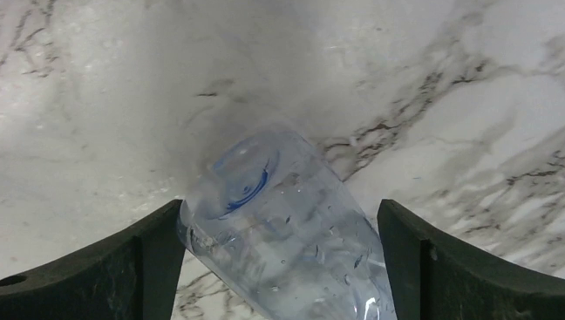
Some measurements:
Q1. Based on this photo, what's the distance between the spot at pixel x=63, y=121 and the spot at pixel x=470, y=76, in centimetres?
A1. 16.0 cm

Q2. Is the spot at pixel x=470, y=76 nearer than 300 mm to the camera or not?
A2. yes

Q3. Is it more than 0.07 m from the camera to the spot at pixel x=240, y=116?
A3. yes

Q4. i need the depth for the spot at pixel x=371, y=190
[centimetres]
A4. 17.4 cm

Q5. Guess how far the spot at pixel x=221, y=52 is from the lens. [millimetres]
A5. 136 mm

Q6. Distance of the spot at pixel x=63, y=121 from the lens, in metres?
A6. 0.141 m

